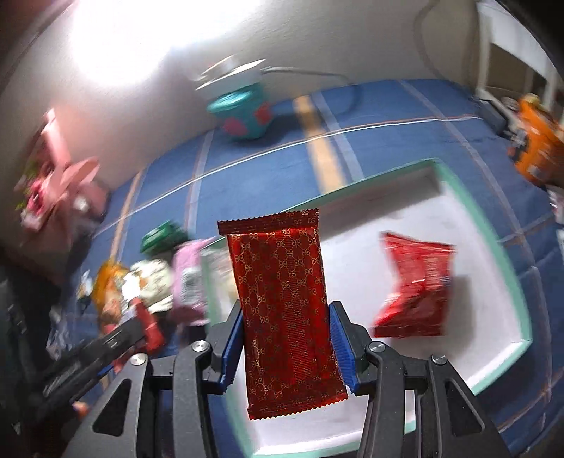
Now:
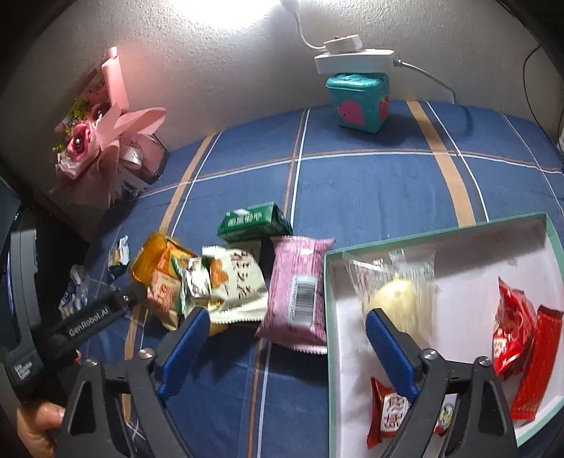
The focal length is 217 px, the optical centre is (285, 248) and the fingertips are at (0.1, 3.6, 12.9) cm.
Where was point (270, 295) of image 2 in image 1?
[172, 287]
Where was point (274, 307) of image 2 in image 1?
[174, 296]
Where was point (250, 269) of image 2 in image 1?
[164, 272]
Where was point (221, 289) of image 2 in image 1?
[143, 290]
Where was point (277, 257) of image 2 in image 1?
[177, 259]
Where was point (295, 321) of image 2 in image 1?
[186, 302]
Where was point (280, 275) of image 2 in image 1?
[177, 271]
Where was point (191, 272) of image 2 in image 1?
[125, 284]
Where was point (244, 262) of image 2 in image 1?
[160, 268]
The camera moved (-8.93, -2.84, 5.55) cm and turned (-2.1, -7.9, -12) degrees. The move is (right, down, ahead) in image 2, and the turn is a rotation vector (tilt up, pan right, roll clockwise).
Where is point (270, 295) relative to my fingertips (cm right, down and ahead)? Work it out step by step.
Same point in image 1: (172, 287)
Lens distortion: too large to triangulate
Estimated depth ≈ 18.1 cm
Right of the camera = (x - centre x) · depth / focal length = (270 - 285) · 18.1 / 217 = -1.3 cm
Down from the camera = (y - centre y) · depth / focal length = (295 - 248) · 18.1 / 217 = 3.9 cm
From the fingertips = (right, down, depth) - fingertips = (-1.3, 3.9, 18.1) - (0.1, 3.6, 12.9) = (-1.4, 0.3, 5.2) cm
Between the fingers? no
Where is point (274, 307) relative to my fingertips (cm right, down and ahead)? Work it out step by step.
Same point in image 1: (174, 296)
Lens distortion: too large to triangulate
Estimated depth ≈ 17.2 cm
Right of the camera ≈ -1.0 cm
Down from the camera ≈ 4.8 cm
From the fingertips = (right, down, depth) - fingertips = (-1.0, 4.8, 17.2) - (0.1, 3.6, 12.9) = (-1.1, 1.2, 4.3) cm
Between the fingers? no
